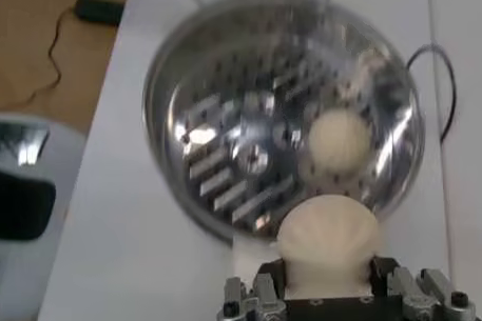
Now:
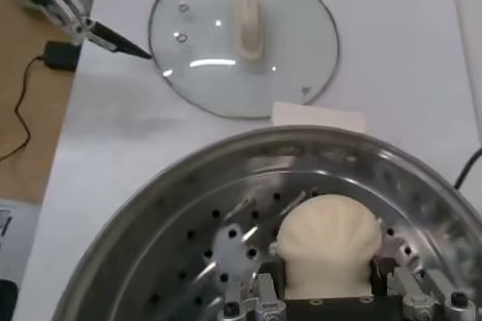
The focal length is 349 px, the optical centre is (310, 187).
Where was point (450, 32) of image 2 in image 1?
out of view
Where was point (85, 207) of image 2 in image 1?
[135, 80]
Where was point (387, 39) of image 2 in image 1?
out of view
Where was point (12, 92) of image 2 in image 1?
[45, 37]
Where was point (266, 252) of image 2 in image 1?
[265, 84]
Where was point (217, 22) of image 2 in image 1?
out of view
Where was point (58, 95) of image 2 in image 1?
[86, 43]
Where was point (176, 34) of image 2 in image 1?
out of view
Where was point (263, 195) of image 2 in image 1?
[265, 50]
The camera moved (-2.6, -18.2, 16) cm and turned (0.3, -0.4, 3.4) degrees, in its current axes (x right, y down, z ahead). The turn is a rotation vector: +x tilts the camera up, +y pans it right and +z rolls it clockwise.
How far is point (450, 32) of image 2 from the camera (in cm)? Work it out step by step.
In image 1: out of view, so can't triangulate
Estimated depth ~ 61.1 cm
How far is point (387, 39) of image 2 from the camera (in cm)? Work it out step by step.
In image 1: out of view, so can't triangulate
Estimated depth ~ 57.5 cm
